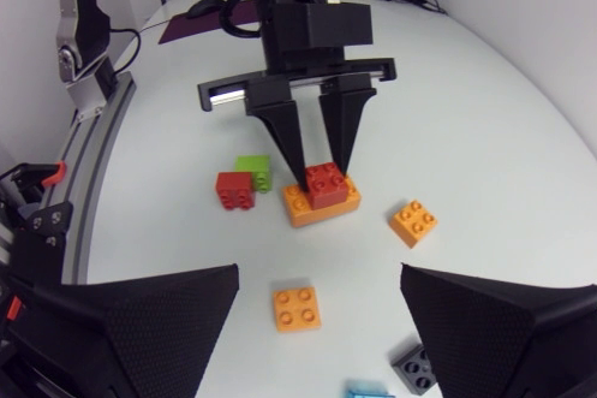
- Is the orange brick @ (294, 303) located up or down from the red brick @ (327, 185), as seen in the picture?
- Down.
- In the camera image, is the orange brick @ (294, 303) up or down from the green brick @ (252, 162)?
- Down.
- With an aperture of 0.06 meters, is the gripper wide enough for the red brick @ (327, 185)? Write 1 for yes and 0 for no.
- 1
